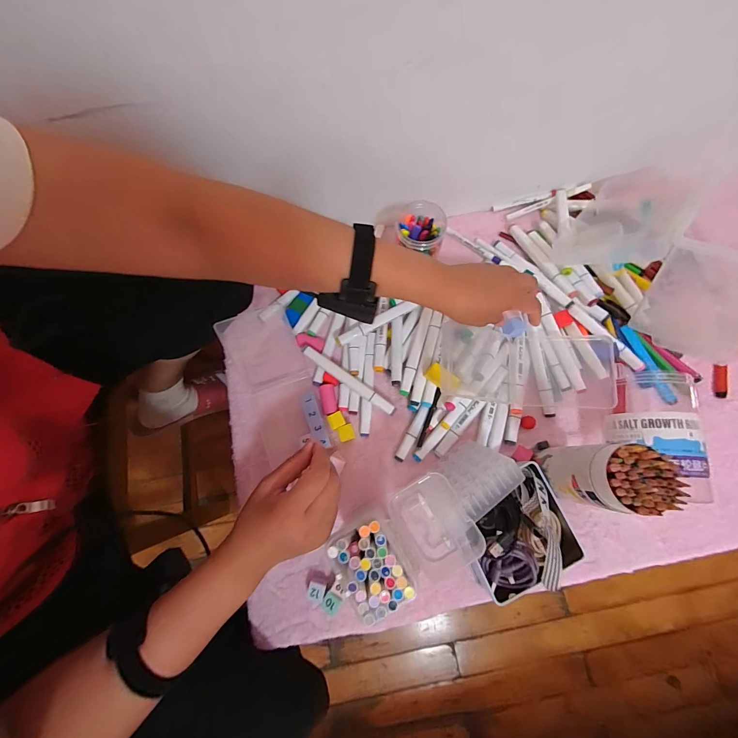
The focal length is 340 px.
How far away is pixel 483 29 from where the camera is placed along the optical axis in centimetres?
32.2

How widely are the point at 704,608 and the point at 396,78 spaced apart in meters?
1.243

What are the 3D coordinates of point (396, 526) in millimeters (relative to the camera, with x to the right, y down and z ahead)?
(27, 154, 329)

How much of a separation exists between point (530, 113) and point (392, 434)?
1.426 ft

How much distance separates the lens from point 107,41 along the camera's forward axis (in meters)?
0.309

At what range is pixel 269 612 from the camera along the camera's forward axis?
1.375 ft

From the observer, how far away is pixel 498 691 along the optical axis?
78.6cm

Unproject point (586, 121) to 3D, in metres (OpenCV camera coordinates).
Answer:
(0.273, -0.310, 0.422)

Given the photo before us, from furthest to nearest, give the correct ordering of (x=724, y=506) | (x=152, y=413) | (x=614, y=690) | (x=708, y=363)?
(x=614, y=690), (x=152, y=413), (x=708, y=363), (x=724, y=506)

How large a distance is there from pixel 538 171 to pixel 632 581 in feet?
3.147

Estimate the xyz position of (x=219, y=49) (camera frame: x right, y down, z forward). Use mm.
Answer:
(-141, -302, 318)

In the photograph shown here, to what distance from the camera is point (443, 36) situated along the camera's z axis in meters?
0.320

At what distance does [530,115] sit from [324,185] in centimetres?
27.5

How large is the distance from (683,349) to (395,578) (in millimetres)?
516

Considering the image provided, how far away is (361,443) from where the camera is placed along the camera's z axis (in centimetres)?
47.0

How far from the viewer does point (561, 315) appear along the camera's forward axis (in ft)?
1.594

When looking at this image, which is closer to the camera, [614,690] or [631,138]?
[631,138]

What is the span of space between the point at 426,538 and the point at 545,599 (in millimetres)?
748

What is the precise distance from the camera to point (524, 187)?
52.0cm

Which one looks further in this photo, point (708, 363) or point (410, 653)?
point (410, 653)

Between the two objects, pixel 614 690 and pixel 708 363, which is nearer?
pixel 708 363

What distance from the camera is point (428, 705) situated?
0.791 m

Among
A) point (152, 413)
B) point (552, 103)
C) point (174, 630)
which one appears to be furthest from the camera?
point (152, 413)
